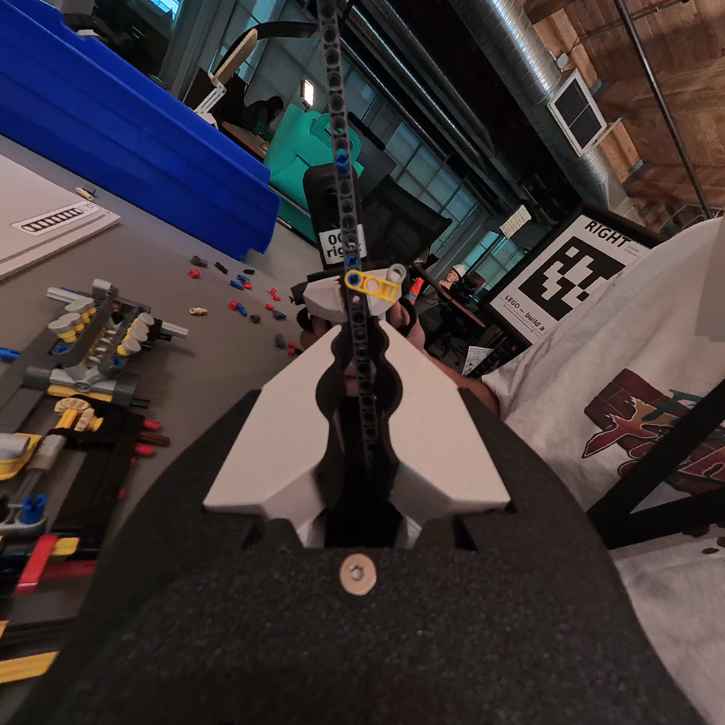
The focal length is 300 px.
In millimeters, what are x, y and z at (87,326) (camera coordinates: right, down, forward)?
(-136, -18, 150)

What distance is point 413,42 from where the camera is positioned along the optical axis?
12.827 feet

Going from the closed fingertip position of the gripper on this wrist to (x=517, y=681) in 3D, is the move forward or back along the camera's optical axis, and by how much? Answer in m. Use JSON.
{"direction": "back", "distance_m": 0.113}

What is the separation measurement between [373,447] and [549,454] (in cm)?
21.4

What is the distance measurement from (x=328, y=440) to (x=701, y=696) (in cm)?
26.4

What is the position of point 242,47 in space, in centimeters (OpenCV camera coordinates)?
(-41.5, -109.6, 105.7)

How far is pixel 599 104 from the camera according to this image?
133.28 inches

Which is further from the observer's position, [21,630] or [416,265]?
[416,265]

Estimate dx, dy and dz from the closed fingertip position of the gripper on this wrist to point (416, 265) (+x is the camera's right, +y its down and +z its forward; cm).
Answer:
(74.4, -133.1, 405.5)

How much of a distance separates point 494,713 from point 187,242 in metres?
0.430

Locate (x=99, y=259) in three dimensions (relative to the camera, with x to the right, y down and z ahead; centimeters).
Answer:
(-20.8, -8.2, 24.1)

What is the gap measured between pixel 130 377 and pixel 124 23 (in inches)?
267.26

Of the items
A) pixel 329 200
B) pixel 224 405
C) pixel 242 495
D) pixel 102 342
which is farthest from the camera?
pixel 329 200

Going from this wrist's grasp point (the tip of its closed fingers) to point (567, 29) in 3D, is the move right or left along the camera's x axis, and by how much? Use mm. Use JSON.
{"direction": "right", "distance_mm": 2048}

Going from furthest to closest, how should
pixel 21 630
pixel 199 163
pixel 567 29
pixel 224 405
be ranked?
pixel 567 29 → pixel 199 163 → pixel 224 405 → pixel 21 630

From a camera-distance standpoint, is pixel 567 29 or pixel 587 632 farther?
pixel 567 29

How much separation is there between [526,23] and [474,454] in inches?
163.90

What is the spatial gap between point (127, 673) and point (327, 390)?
69 mm

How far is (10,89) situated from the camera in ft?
0.871

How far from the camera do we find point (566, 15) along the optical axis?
9.769 ft

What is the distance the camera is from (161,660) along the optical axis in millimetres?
41

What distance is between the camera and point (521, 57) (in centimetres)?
276.8

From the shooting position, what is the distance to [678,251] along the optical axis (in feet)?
0.913

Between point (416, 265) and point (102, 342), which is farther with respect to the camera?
point (416, 265)

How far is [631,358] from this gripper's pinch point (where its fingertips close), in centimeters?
25.8

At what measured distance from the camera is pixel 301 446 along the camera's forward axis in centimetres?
7.7

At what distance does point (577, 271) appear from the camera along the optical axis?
0.647m
